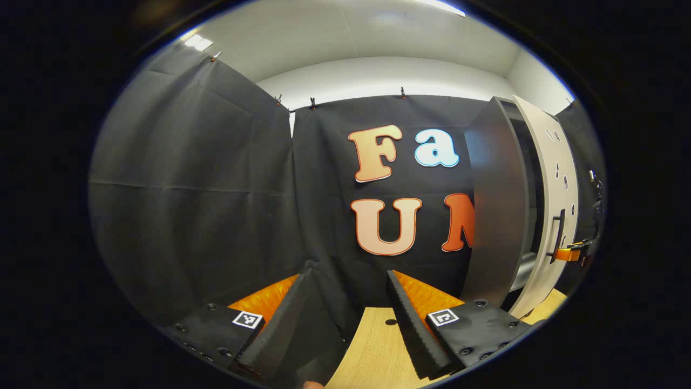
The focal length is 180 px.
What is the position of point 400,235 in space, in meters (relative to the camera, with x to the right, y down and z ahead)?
(0.269, 0.217, 0.784)

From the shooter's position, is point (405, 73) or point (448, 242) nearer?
point (448, 242)

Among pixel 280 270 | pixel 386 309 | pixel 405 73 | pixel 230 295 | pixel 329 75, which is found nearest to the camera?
pixel 230 295

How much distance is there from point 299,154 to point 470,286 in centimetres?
114.7

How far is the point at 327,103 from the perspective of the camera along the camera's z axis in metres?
0.952

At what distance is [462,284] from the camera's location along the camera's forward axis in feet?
2.078

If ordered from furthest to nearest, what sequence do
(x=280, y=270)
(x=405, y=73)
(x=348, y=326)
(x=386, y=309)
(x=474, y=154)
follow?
(x=405, y=73) > (x=348, y=326) > (x=386, y=309) > (x=280, y=270) > (x=474, y=154)

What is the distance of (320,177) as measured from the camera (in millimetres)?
928

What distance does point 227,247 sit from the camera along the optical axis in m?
0.438

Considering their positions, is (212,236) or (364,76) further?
(364,76)

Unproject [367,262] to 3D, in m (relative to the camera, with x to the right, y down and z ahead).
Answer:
(0.118, 0.397, 0.849)

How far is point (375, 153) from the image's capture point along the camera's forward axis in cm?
85.6

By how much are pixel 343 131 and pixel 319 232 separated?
0.644 metres

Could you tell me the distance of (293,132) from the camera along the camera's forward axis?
950 mm

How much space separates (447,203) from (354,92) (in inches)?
37.41

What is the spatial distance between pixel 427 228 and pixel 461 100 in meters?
0.906

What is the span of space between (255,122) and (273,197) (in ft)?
1.321

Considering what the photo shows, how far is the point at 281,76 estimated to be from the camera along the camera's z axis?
1620mm

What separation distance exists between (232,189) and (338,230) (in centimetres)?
58.1

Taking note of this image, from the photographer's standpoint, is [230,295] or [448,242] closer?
[230,295]

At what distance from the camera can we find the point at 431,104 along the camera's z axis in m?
0.791

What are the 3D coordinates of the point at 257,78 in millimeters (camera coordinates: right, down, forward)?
(-1240, -1893, 1645)

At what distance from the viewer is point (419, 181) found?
2.552ft
